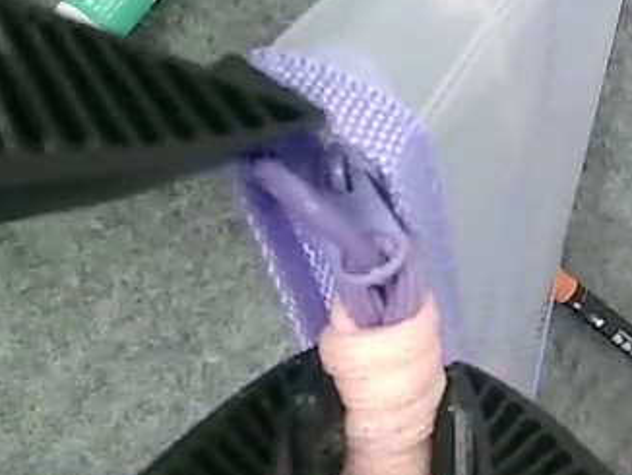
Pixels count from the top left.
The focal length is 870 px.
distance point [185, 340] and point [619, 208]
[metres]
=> 0.166 m
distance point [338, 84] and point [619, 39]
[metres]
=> 0.241 m
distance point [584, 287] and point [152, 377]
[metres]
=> 0.153 m
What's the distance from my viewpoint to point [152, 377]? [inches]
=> 11.4 in
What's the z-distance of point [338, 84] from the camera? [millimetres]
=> 117 mm
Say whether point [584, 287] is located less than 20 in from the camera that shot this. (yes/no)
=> Yes
